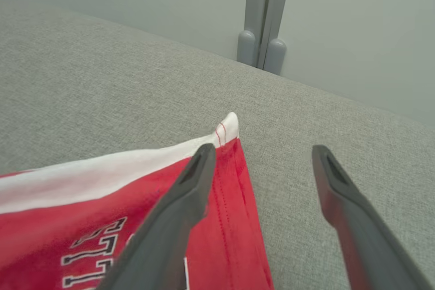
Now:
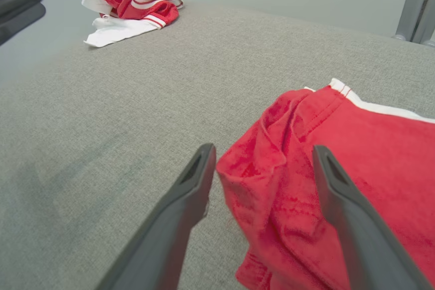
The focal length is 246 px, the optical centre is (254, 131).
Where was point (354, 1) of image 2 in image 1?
out of view
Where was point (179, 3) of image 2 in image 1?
out of view
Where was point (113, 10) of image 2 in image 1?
out of view
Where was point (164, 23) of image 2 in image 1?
out of view
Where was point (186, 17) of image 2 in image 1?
out of view
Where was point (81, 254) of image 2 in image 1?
out of view
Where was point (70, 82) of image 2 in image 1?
out of view
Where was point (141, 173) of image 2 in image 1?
out of view
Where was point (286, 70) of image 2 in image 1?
out of view
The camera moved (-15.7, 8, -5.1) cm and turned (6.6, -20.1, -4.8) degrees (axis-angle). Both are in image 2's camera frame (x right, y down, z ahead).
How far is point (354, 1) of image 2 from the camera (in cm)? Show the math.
Same point in image 1: out of view, so can't triangulate
Depth ≈ 58.3 cm
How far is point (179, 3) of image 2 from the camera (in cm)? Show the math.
Same point in image 1: out of view, so can't triangulate
Depth ≈ 47.1 cm
